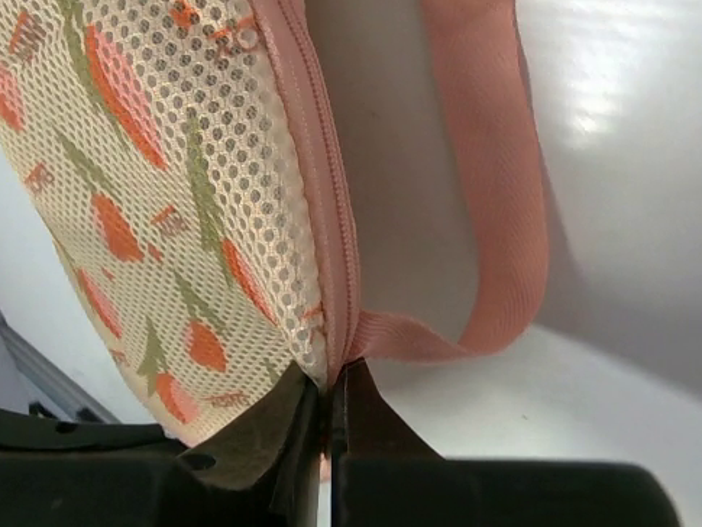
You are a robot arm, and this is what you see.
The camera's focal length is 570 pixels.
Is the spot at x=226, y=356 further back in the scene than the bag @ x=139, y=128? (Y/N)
Y
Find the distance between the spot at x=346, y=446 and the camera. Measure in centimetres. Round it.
8 centimetres
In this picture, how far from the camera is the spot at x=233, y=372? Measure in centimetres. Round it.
17 centimetres
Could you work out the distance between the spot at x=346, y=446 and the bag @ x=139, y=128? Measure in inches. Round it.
4 inches
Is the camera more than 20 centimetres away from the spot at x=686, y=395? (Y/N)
N
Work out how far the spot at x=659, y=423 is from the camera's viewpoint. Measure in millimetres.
136 millimetres
